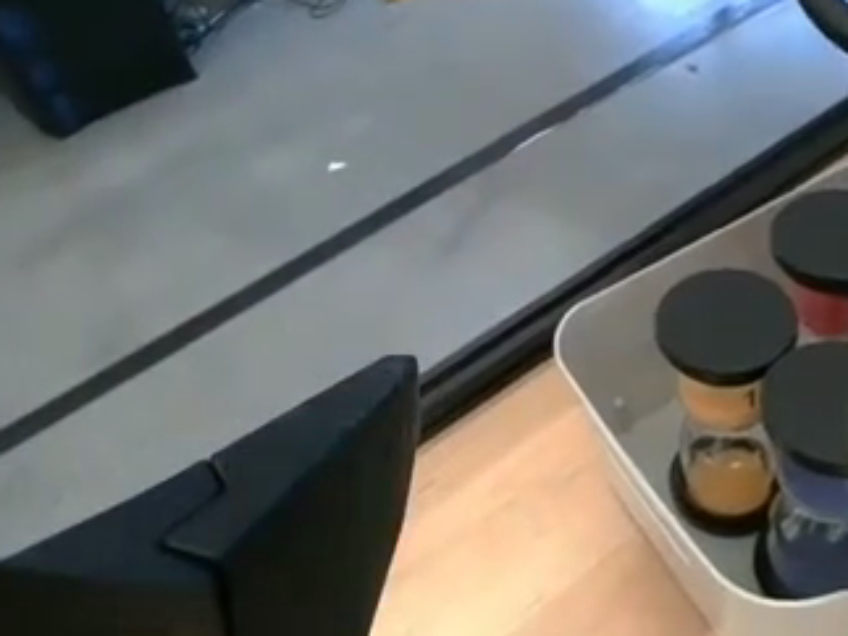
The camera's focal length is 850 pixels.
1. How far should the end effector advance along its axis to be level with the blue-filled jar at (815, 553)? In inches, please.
5.5 in.
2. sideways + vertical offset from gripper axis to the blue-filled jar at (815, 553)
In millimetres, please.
79 mm right / 141 mm down.
